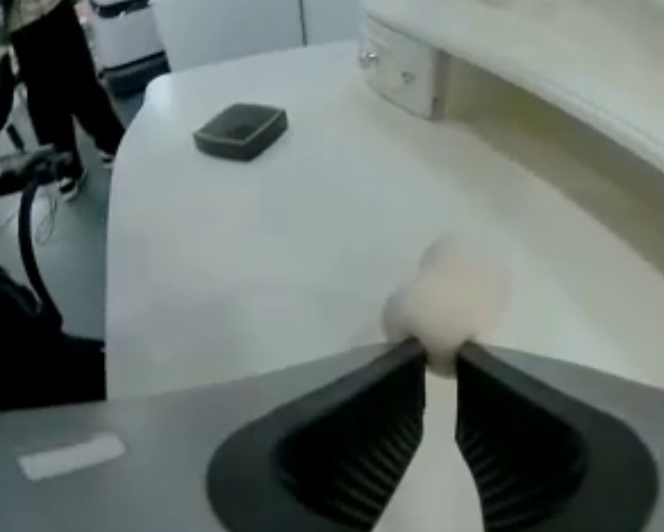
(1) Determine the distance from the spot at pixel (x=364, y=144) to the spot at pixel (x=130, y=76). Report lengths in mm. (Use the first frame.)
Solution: Approx. 2325 mm
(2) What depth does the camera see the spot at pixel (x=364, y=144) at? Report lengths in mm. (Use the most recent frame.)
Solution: Approx. 288 mm
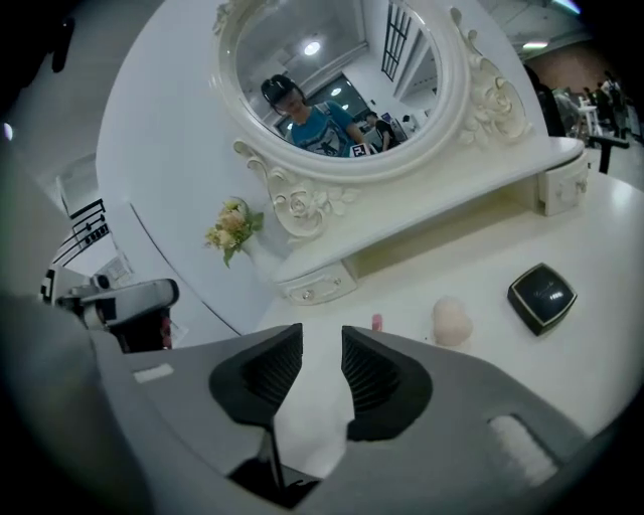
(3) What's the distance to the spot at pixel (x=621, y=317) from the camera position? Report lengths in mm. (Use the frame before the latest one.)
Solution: Approx. 152 mm
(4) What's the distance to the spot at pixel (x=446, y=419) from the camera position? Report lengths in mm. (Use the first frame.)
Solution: Approx. 155 mm
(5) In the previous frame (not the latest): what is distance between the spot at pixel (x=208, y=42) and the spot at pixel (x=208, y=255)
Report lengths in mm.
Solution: Approx. 1452 mm
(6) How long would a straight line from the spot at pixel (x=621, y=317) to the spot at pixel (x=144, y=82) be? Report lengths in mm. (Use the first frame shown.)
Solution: Approx. 2544 mm
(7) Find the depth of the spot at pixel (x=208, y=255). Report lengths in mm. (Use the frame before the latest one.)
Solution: Approx. 229 mm
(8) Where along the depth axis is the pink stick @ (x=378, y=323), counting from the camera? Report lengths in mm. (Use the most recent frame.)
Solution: Approx. 200 mm
